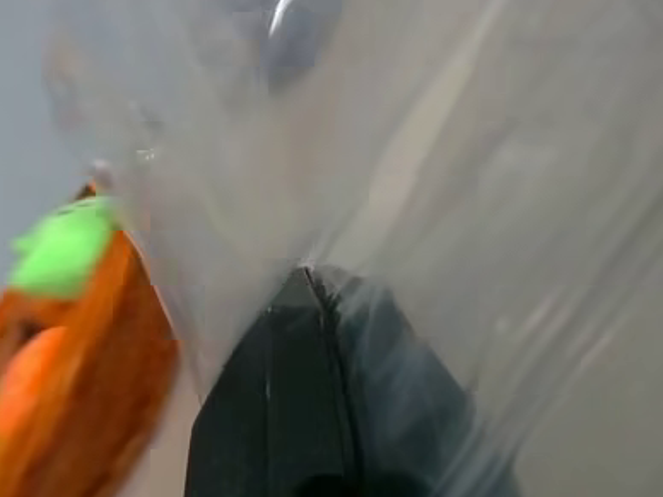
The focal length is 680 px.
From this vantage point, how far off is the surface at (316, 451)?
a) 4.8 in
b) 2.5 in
b
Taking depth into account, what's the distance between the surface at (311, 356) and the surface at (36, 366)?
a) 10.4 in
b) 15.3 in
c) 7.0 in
a
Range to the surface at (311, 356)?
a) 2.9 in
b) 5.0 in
a
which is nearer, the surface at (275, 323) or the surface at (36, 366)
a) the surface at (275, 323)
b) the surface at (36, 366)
a
